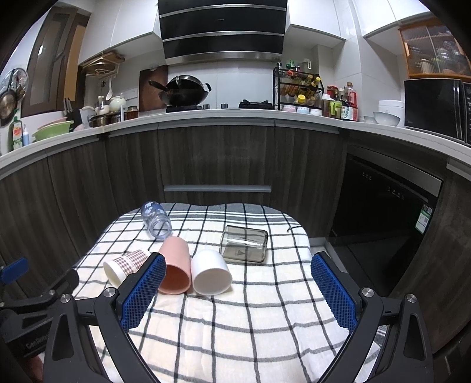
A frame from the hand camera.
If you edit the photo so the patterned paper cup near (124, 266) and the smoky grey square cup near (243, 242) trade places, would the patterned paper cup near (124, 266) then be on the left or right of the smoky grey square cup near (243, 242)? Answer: right
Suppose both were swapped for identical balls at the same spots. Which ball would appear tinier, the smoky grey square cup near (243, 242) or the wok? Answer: the wok
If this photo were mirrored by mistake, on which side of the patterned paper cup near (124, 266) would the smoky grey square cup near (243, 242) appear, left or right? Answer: left
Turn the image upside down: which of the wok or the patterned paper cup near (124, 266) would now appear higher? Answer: the patterned paper cup
